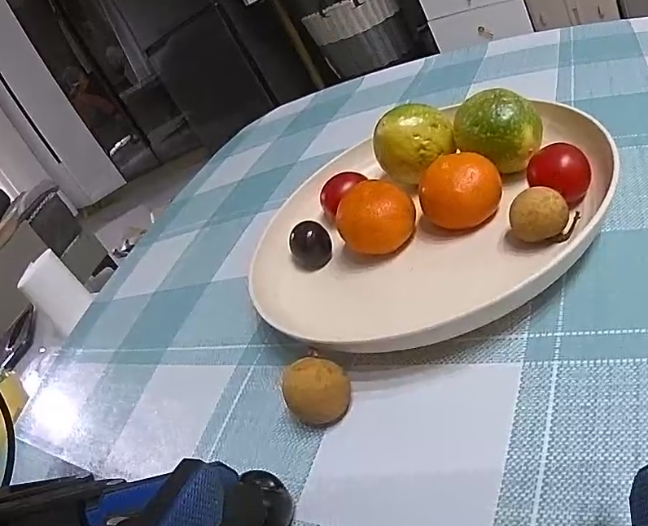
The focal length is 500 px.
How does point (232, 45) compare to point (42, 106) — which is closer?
point (232, 45)

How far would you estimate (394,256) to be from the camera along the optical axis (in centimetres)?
26.4

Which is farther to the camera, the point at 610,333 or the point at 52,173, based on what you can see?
the point at 52,173

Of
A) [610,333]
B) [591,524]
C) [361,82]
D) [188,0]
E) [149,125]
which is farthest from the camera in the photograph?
[149,125]

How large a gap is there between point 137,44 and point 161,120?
605 millimetres

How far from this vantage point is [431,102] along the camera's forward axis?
42.7 cm

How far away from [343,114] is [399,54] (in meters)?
1.560

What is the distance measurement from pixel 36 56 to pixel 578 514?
149.45 inches

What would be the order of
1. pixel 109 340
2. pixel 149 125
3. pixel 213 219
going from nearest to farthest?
pixel 109 340, pixel 213 219, pixel 149 125

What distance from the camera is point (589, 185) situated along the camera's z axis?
0.222 metres

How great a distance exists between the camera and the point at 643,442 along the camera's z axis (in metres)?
0.128

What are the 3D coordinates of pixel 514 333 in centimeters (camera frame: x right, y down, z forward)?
(7.7, 2.8, 19.0)

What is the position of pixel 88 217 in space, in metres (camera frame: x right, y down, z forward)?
(-1.862, -0.400, 3.613)

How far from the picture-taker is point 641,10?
1.260 metres

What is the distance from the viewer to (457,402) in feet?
0.588

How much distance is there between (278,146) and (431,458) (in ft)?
1.373

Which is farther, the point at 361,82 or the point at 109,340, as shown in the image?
the point at 361,82

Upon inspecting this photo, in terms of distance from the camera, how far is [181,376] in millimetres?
292

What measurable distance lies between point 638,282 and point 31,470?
41.9 centimetres

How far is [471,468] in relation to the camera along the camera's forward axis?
155 millimetres

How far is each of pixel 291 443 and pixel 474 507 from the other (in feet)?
0.294

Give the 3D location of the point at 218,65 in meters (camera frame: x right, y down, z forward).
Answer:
(-0.540, -0.958, 2.265)

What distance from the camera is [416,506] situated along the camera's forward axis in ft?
0.509
